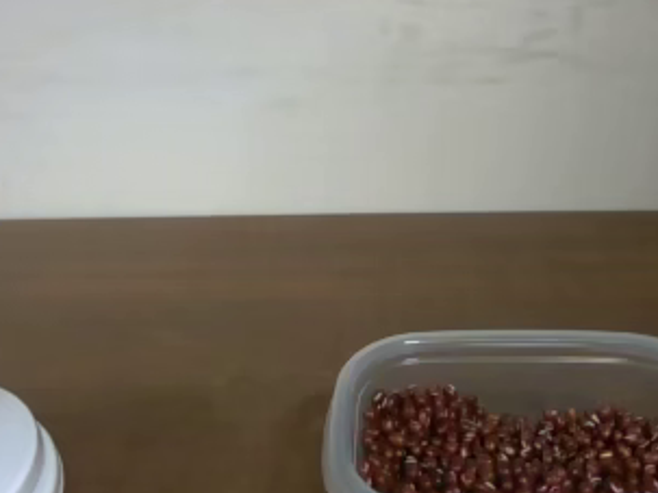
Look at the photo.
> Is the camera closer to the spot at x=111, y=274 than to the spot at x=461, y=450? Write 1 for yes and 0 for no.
0
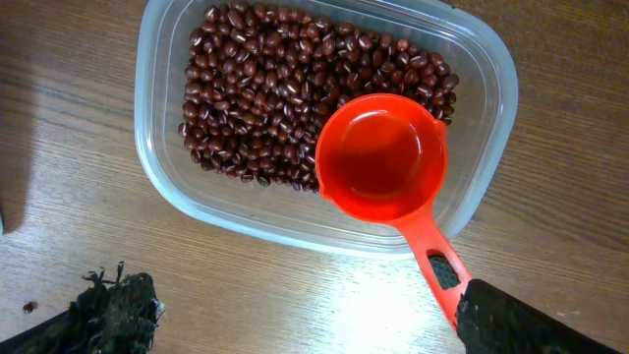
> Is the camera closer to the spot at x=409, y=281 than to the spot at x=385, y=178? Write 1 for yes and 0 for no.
0
